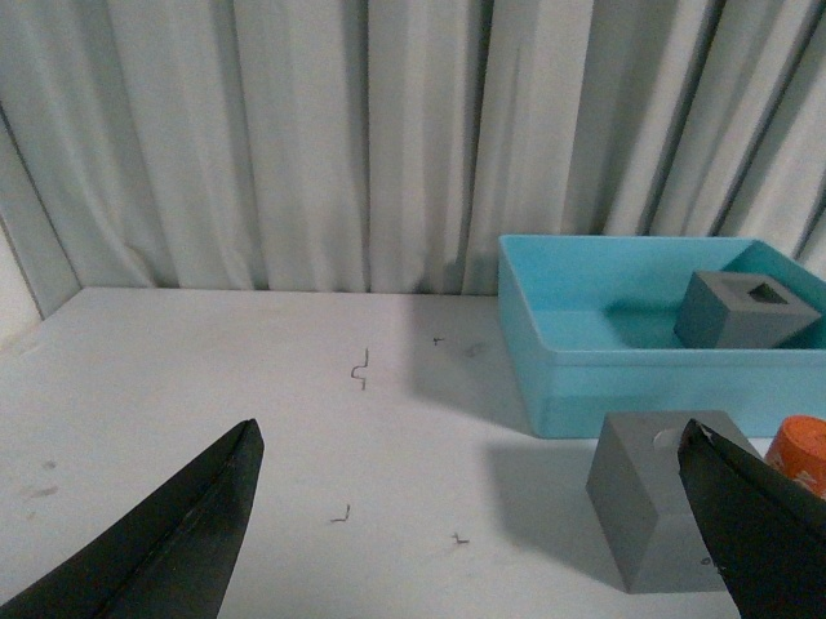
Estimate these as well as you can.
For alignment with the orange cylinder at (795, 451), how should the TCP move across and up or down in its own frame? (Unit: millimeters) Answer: Right by 250 millimeters; down by 182 millimeters.
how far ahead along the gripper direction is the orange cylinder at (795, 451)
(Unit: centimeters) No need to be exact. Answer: Roughly 17 centimeters.
